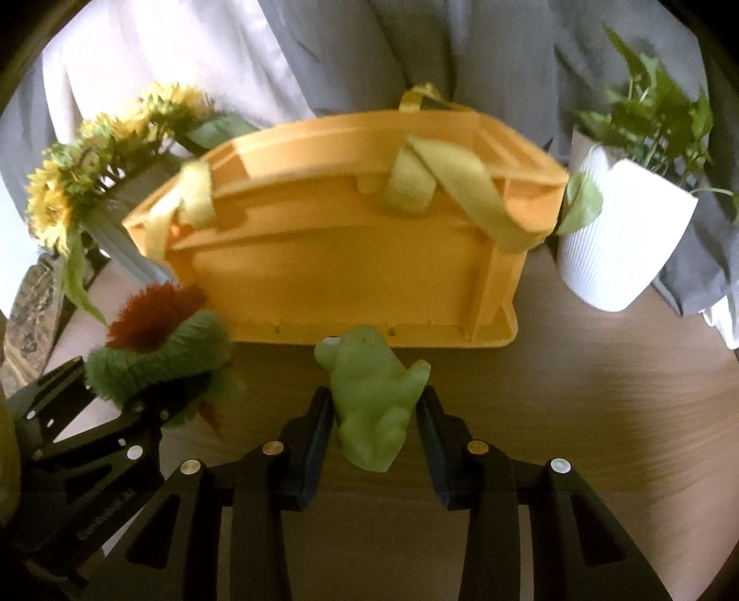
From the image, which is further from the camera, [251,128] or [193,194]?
[251,128]

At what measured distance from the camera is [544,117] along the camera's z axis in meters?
0.207

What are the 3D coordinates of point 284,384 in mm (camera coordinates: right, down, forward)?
(-68, 51, 207)

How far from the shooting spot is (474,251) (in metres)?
0.150

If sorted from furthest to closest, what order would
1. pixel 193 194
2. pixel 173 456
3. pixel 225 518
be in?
pixel 173 456 > pixel 225 518 > pixel 193 194

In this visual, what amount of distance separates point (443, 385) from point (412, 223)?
11.6 centimetres

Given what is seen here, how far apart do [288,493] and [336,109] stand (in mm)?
414

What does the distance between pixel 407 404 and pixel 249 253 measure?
13.5 cm

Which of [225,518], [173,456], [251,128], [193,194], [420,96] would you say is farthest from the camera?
[251,128]

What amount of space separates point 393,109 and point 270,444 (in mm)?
333

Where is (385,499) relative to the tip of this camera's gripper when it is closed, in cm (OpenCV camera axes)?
(0.6, 7.5, 2.0)

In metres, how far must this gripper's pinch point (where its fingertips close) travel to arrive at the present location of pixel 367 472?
0.069

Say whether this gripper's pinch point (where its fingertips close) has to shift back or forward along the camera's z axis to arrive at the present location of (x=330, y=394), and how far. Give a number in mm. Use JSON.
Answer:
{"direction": "back", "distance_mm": 20}

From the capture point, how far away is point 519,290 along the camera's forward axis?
248mm

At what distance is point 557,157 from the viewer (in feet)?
0.897

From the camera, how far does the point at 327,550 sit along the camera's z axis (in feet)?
0.418

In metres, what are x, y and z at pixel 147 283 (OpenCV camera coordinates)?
(-0.300, -0.045, 0.287)

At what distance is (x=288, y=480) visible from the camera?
0.219 feet

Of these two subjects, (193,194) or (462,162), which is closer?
(462,162)

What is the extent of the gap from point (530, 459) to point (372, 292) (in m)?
0.157

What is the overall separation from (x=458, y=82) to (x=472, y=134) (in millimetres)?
74

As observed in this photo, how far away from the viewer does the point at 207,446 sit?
6.95 inches

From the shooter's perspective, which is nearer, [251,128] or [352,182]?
[352,182]

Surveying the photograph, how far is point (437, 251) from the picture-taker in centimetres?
15.4

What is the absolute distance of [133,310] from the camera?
98mm

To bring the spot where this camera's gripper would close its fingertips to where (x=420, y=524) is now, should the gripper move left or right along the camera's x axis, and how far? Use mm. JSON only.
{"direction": "right", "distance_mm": 27}

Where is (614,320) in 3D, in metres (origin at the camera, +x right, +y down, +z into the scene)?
(0.243, 0.003, 0.212)
